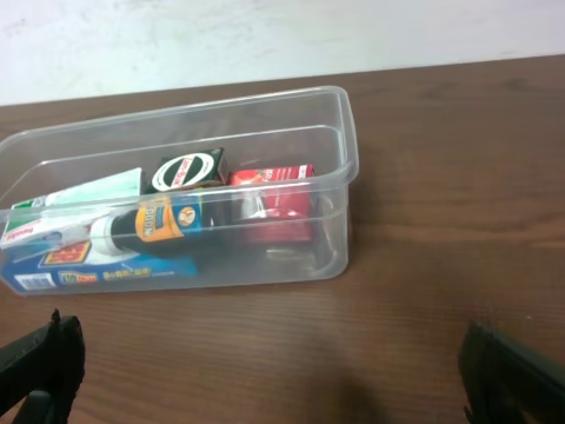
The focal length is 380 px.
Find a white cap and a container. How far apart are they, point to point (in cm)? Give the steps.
White cap: at (100, 234), depth ≈ 26.7 cm
Container: at (288, 128), depth ≈ 32.2 cm
Gap in the image plane ≈ 15.9 cm
Depth gap = 32.2 - 26.7 = 5.5 cm
Total distance = √(gap in the image plane² + depth gap²) = √(15.9² + 5.5²) = 16.8 cm
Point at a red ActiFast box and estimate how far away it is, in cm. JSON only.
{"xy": [272, 207], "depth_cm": 23.1}
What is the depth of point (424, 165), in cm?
36.3
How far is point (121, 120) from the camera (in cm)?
34.0
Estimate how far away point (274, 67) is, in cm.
58.8
